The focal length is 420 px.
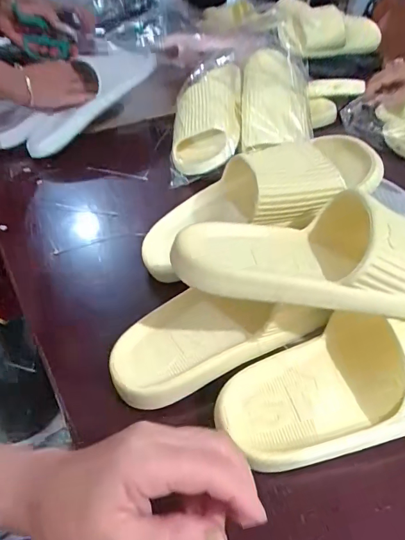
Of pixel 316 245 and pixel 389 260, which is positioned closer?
pixel 389 260

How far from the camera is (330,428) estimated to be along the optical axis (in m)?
0.32

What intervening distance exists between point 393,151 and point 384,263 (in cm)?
48.2

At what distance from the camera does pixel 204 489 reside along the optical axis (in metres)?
0.22

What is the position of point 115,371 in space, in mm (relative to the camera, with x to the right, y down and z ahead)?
(-74, 86, 355)

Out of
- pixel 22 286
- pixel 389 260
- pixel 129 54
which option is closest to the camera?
pixel 389 260

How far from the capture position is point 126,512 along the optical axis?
0.703ft

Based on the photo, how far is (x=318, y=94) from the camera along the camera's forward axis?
2.541 ft

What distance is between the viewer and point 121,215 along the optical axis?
627 millimetres

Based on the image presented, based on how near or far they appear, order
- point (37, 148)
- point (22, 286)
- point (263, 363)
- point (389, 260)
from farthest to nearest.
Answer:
1. point (22, 286)
2. point (37, 148)
3. point (263, 363)
4. point (389, 260)

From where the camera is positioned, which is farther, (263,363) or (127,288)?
(127,288)

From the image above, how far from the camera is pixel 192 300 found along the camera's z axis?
40.1cm

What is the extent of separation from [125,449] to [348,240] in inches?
10.04

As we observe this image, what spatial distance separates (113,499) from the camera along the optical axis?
213 mm

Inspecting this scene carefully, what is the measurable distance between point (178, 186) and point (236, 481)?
1.505 feet

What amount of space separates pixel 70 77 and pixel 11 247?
303 millimetres

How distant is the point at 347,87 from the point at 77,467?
812 mm

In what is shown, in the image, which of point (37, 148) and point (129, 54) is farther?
point (129, 54)

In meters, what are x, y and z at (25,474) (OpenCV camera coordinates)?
(-0.104, 0.120, 0.246)

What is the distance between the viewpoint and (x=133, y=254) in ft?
2.24

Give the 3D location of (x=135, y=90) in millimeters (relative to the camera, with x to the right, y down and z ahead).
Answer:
(-116, -312, 731)

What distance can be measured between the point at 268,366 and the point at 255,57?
56.9cm

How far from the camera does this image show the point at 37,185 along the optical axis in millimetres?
616
